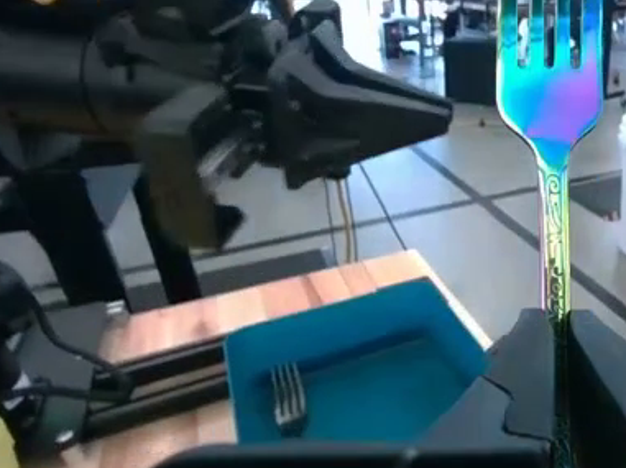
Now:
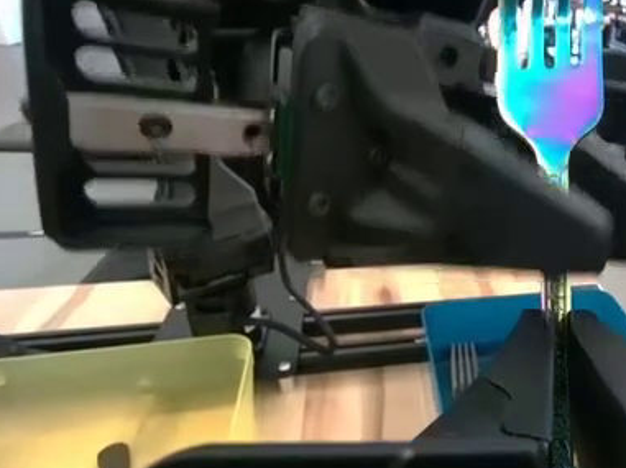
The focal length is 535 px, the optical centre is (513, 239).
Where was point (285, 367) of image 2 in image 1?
[65, 437]
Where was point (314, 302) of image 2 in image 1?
[112, 355]
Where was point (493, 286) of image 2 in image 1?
[322, 294]
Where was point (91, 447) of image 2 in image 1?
out of view
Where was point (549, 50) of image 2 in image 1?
moved
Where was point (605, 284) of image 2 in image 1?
[486, 269]
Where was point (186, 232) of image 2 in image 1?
out of view
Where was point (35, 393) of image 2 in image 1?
out of view
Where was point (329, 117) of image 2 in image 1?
moved
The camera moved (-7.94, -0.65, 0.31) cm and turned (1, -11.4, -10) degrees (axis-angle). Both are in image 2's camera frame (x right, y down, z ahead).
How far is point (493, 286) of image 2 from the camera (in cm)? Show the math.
Same point in image 1: (322, 294)
Lens distortion: small
With the camera's turn undone = (322, 294) rotated by (-1, 11.4, 10) degrees = (428, 277)
Shift in x = 428 − 493 = -65 px
Pixels from centre = 428 − 513 = -85 px
Depth = (focal length × move right − pixels from centre × move ahead) / shift = (535 × (-7.94) − (-85) × 0.31) / (-65) = (-4247.9 − (-26.35)) / (-65) = -4221.55 / (-65) = 64.9 cm
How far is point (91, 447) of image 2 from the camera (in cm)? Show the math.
Same point in image 1: out of view, so can't triangulate
Depth ≈ 39.9 cm
